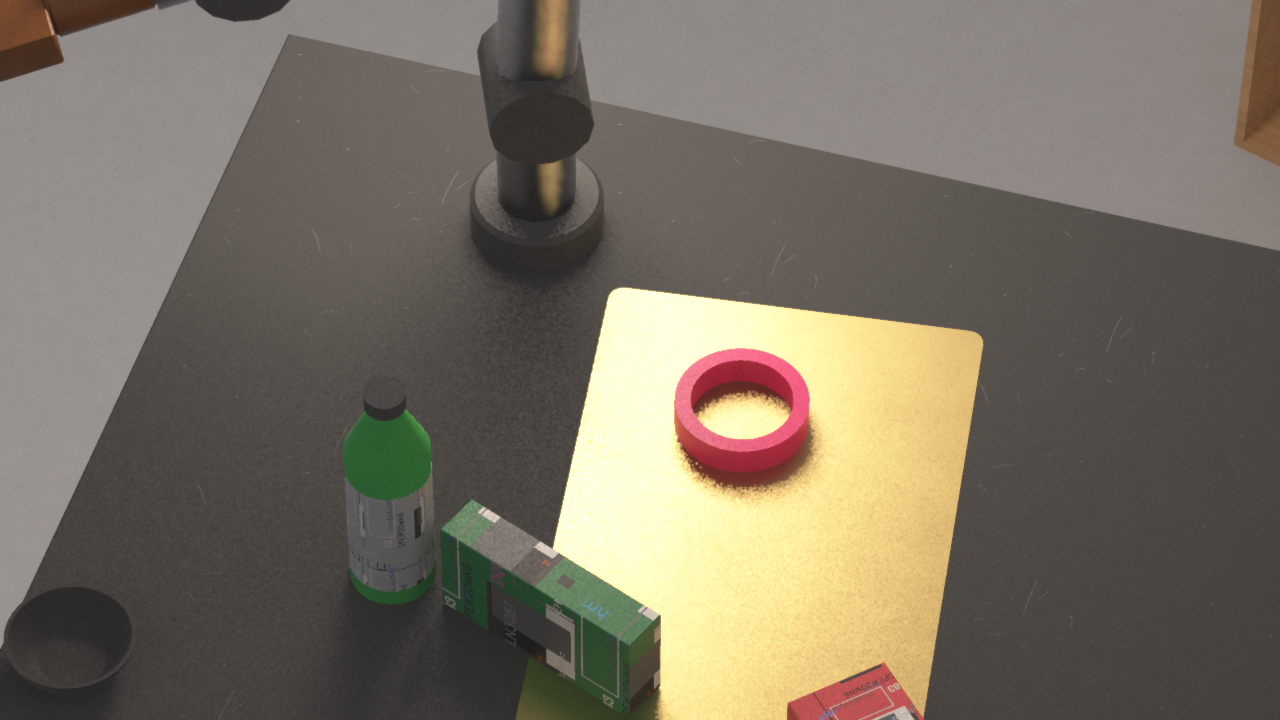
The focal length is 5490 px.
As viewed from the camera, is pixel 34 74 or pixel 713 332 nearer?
pixel 713 332

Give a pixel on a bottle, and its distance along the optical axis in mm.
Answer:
[389,498], 3848 mm

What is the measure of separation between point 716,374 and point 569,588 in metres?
0.287

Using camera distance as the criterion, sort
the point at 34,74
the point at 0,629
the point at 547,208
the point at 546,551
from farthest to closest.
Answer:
the point at 34,74, the point at 0,629, the point at 547,208, the point at 546,551

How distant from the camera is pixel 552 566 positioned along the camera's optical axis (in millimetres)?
3855

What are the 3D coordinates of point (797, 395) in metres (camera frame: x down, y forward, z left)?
(0.026, 4.036, -0.116)

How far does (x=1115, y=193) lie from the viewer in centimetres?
548.3

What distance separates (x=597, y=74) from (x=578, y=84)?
1555 millimetres

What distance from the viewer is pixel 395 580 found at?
3.918 meters

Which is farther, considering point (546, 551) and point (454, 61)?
point (454, 61)

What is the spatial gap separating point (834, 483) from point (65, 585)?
56.5cm

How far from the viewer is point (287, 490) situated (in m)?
4.007

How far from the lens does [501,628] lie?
3.908 meters

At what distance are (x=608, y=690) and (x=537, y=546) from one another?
113 millimetres

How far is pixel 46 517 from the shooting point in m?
5.206

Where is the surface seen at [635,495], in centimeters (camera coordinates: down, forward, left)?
(9.9, 400.5, 0.3)

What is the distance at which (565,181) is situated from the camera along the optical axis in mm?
4112

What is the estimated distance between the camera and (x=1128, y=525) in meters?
3.989
